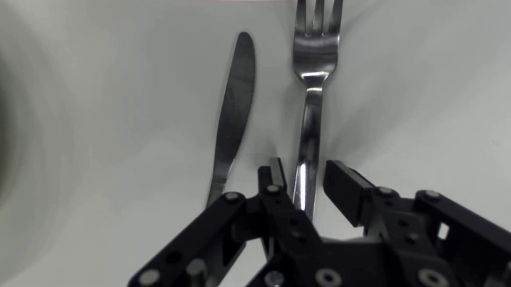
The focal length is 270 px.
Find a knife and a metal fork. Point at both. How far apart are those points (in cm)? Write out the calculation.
Knife: pixel (236, 104), depth ~ 16.6 cm
Metal fork: pixel (316, 44), depth ~ 15.2 cm
Offset across the image ~ 5.5 cm
Depth offset = 16.6 - 15.2 = 1.4 cm
Straight-line distance = sqrt(offset across the image**2 + depth offset**2) = sqrt(5.5**2 + 1.4**2) = 5.7 cm
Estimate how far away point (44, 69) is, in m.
0.178
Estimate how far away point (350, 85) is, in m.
0.156
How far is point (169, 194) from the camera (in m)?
0.185
